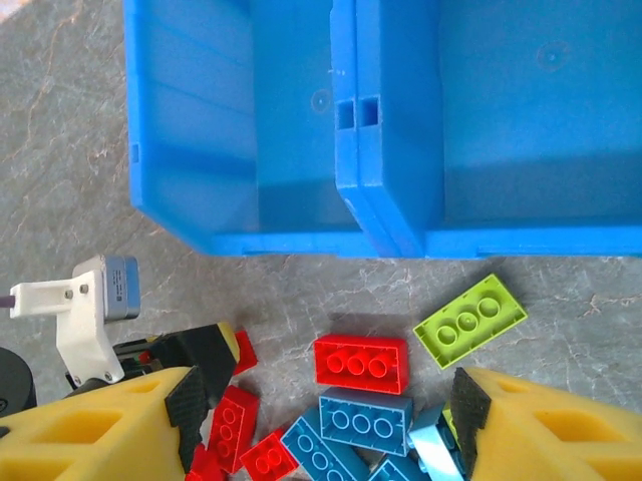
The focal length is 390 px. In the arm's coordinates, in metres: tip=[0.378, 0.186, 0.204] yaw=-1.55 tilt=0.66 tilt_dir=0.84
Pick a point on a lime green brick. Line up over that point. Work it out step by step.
Lime green brick: pixel (485, 311)
Going straight down, the gripper lands at: (466, 287)
Gap right in the picture ≈ 0.012 m
Gap up in the picture ≈ -0.014 m
Picture right, in the arm's axes = (cos(yaw), sin(yaw)) = (cos(-1.55), sin(-1.55)) = (0.021, -1.000)
Picture up, in the arm's axes = (-sin(yaw), cos(yaw)) = (1.000, 0.021)
Move = gap right · picture right + gap up · picture up = 0.012 · (0.021, -1.000) + (-0.014) · (1.000, 0.021) = (-0.014, -0.012) m
Target = tip + move = (0.378, 0.186) + (-0.014, -0.012) = (0.364, 0.174) m
Distance to move = √((-0.014)² + (-0.012)²) = 0.018 m
Lined up before moving (within 0.02 m)? 0.018 < 0.02, so yes
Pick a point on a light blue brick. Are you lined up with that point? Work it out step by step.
Light blue brick: pixel (357, 418)
Going straight down, the gripper lands at: (466, 287)
Gap right in the picture ≈ -0.070 m
Gap up in the picture ≈ -0.096 m
Picture right, in the arm's axes = (cos(yaw), sin(yaw)) = (cos(-1.55), sin(-1.55)) = (0.021, -1.000)
Picture up, in the arm's axes = (-sin(yaw), cos(yaw)) = (1.000, 0.021)
Move = gap right · picture right + gap up · picture up = -0.070 · (0.021, -1.000) + (-0.096) · (1.000, 0.021) = (-0.097, 0.068) m
Target = tip + move = (0.378, 0.186) + (-0.097, 0.068) = (0.281, 0.254) m
Distance to move = √((-0.097)² + 0.068²) = 0.118 m
Lined up (within 0.02 m)? 0.118 ≥ 0.02, so no
